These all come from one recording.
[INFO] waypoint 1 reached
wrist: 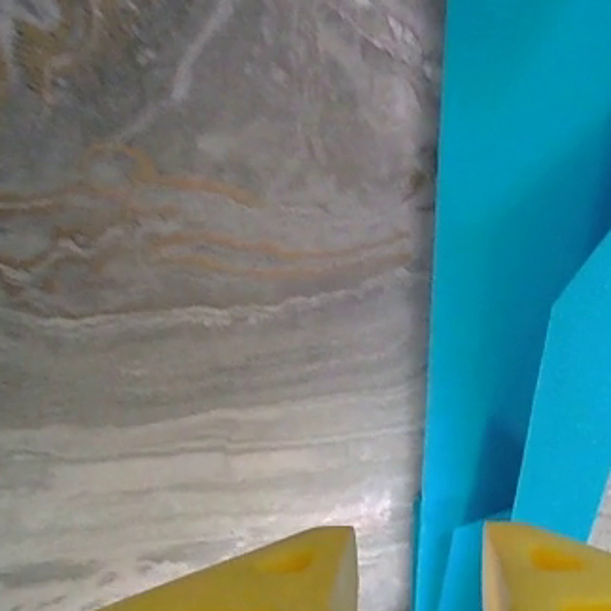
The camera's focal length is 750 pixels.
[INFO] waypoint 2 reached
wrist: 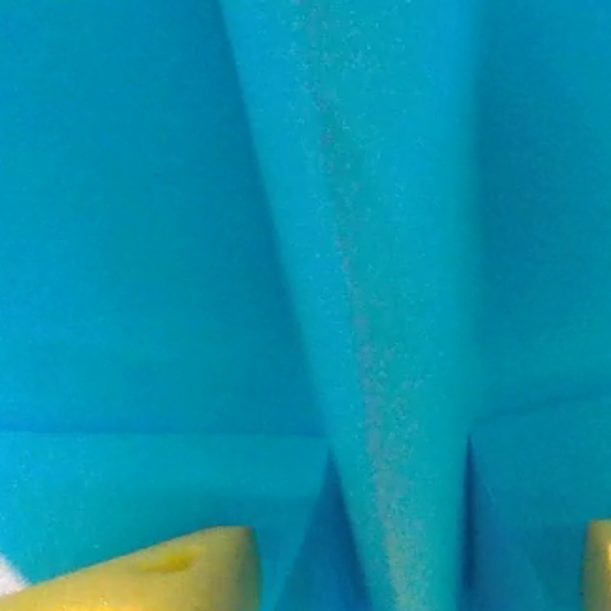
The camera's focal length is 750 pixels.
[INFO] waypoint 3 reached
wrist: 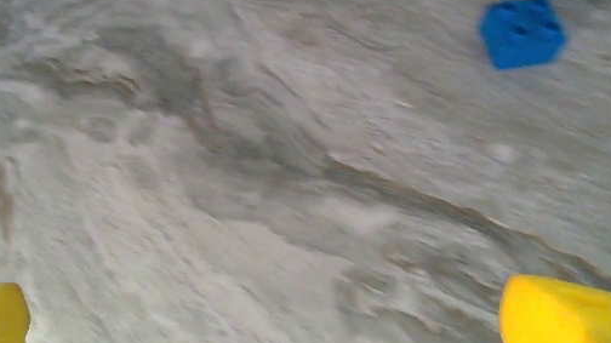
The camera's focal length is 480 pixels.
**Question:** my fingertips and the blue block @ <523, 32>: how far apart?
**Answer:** I'd put it at 0.223 m.

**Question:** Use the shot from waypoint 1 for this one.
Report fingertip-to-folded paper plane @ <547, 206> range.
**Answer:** Distance is 0.073 m.

